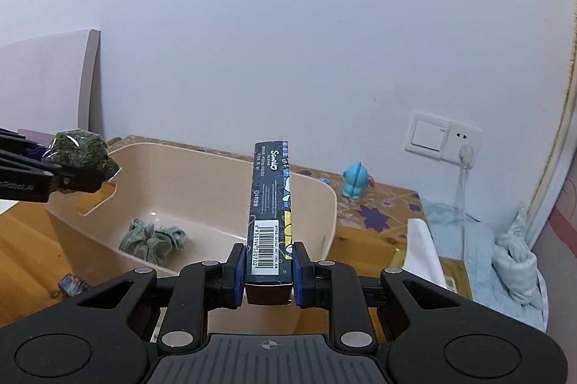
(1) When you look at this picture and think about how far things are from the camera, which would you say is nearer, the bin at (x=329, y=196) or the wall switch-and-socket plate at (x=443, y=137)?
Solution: Should be the bin.
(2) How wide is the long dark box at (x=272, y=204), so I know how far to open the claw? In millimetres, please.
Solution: About 19 mm.
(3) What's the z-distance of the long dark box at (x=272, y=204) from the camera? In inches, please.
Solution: Roughly 5.6 in from the viewpoint.
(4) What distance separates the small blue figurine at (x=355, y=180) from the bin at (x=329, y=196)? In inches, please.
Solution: Roughly 9.1 in in a straight line.
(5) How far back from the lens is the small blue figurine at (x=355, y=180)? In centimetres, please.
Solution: It's roughly 55.5 cm from the lens.
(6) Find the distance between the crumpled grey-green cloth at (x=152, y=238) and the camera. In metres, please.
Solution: Approximately 0.346 m.
